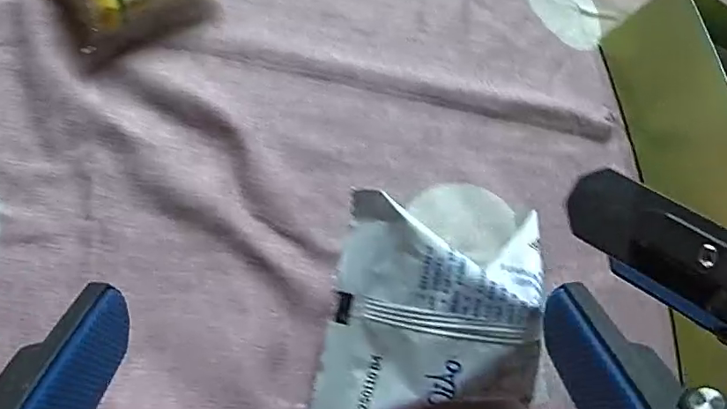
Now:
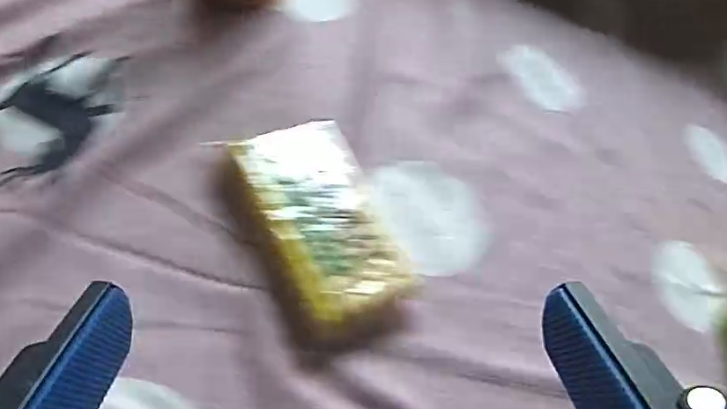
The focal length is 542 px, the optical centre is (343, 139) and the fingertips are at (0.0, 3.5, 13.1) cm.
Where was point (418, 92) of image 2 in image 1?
out of view
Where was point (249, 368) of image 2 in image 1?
[25, 81]
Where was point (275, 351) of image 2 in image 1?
[53, 57]
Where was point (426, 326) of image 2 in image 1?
[233, 16]
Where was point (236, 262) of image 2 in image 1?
out of view
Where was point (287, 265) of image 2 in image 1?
out of view
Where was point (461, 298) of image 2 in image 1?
out of view
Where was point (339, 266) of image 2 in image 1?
out of view
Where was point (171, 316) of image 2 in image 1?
out of view
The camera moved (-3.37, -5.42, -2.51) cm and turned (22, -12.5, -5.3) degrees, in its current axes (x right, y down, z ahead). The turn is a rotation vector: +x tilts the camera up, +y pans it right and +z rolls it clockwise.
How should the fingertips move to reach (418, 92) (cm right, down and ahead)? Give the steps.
In image 1: out of view, so can't triangulate
Depth ≈ 34.1 cm
Right of the camera = (x - centre x) * depth / focal length = (418 - 343) * 34.1 / 542 = 4.7 cm
Down from the camera = (y - centre y) * depth / focal length = (92 - 139) * 34.1 / 542 = -3.0 cm
Offset = (right, down, depth) - fingertips = (4.7, -3.0, 34.1) - (0.0, 3.5, 13.1) = (4.7, -6.5, 21.0) cm
Between the fingers? no
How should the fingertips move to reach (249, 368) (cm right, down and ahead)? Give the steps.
In image 1: (25, 81)
Lens distortion: too large to triangulate
Depth ≈ 20.0 cm
Right of the camera ≈ -3.7 cm
Down from the camera ≈ 9.1 cm
Offset = (right, down, depth) - fingertips = (-3.7, 9.1, 20.0) - (0.0, 3.5, 13.1) = (-3.7, 5.6, 6.9) cm
Between the fingers? no
